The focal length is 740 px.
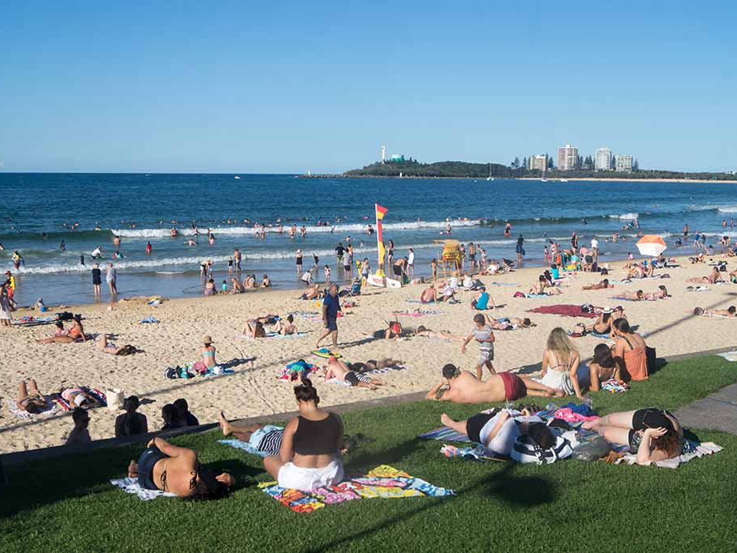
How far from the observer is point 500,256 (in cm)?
4063

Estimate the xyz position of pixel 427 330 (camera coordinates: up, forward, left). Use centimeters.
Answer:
(-126, 1749, -139)

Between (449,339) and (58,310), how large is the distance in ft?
41.0

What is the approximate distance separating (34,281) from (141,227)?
25.7 meters

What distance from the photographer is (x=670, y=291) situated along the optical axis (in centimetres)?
2475

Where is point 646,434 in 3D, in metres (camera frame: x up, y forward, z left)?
(-1.38, 6.45, -2.43)

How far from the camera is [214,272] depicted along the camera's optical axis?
32907mm

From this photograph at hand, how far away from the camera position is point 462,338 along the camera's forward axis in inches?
654

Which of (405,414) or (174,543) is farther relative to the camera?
(405,414)

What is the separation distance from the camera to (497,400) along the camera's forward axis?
909cm

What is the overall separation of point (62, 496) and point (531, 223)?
203 feet

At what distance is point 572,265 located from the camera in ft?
106

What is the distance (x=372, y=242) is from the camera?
4766 cm

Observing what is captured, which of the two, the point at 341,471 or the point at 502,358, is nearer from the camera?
the point at 341,471

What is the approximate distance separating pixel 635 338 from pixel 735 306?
1259 centimetres

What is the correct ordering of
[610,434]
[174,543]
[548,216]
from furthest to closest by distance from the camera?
[548,216]
[610,434]
[174,543]

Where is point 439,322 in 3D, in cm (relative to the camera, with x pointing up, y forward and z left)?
(-119, 1931, -185)

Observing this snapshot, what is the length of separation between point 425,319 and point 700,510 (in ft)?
47.0

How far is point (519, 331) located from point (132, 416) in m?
11.3

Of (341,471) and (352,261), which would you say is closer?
(341,471)

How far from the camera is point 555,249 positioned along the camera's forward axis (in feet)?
126

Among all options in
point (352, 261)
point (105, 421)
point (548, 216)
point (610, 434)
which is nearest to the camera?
point (610, 434)

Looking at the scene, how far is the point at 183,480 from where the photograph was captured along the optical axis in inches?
224
